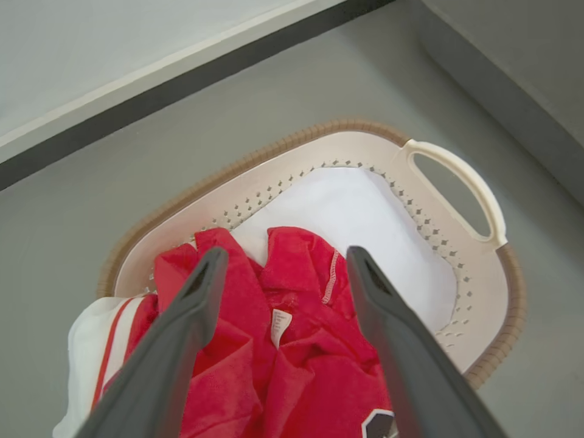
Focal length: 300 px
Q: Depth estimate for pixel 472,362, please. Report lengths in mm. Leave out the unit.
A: 211
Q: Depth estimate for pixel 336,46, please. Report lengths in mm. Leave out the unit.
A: 528
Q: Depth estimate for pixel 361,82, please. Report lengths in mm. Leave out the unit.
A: 501
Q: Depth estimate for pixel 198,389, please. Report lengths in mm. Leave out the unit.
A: 153
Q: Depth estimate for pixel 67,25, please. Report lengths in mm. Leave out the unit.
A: 305
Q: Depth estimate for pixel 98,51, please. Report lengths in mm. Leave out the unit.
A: 346
